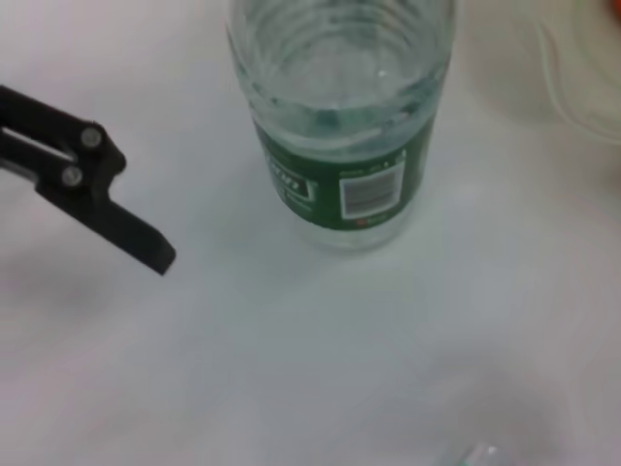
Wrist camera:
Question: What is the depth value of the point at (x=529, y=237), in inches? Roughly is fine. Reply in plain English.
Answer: Relative to the camera, the point at (x=529, y=237) sits at a depth of 9 inches.

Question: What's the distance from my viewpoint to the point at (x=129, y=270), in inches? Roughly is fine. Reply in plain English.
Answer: The point at (x=129, y=270) is at a depth of 10 inches.

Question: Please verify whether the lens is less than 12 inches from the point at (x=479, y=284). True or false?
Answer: true

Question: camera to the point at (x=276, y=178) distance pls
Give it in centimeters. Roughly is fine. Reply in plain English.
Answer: Seen from the camera, the point at (x=276, y=178) lies at a depth of 20 centimeters.

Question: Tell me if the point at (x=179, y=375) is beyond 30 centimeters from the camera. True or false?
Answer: false

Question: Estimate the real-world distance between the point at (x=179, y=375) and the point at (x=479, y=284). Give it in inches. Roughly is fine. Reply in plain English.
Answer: The distance of the point at (x=179, y=375) from the point at (x=479, y=284) is about 5 inches.

